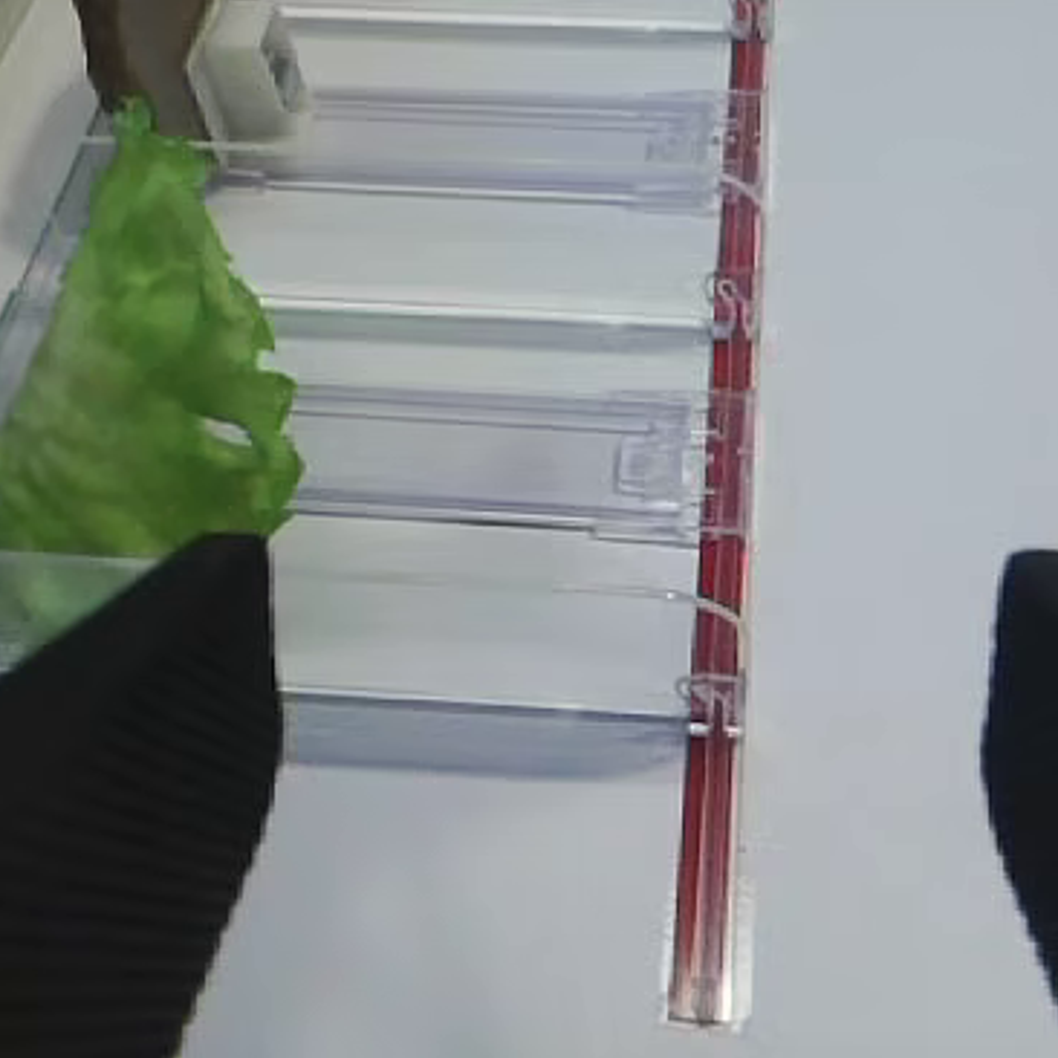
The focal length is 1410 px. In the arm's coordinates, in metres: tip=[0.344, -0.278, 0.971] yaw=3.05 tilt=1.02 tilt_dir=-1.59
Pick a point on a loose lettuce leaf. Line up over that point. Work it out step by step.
Loose lettuce leaf: pixel (122, 400)
Going straight down, the gripper lands at: (743, 1020)
Offset right in the image ≈ -0.117 m
Offset up in the image ≈ 0.103 m
Image right, in the arm's axes = (cos(yaw), sin(yaw)) = (cos(3.05), sin(3.05)) = (-0.996, 0.091)
Image up, in the arm's axes = (-sin(yaw), cos(yaw)) = (-0.091, -0.996)
Move = offset right · image right + offset up · image up = -0.117 · (-0.996, 0.091) + 0.103 · (-0.091, -0.996) = (0.107, -0.113) m
Goal = tip + move = (0.344, -0.278) + (0.107, -0.113) = (0.451, -0.391) m
Distance to move = √(0.107² + (-0.113)²) = 0.156 m
Lined up to begin with (within 0.02 m)? 0.156 ≥ 0.02, so no
